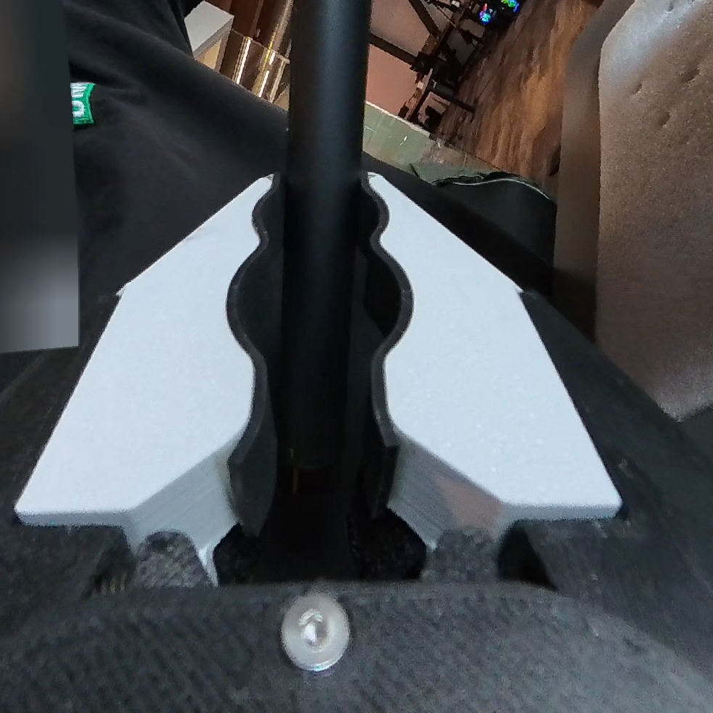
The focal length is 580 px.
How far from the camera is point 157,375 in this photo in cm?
8.1

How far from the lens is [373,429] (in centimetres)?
8.0

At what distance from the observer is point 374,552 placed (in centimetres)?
18.1

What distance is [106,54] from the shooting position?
25.7 cm

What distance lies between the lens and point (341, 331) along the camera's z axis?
13.4 centimetres

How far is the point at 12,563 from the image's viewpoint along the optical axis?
0.207 ft

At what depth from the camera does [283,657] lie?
0.184 feet

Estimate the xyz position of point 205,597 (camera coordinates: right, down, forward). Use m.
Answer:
(-0.014, 0.021, 0.058)

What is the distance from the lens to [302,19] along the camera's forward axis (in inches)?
4.13

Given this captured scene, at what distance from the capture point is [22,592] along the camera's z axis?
61 mm
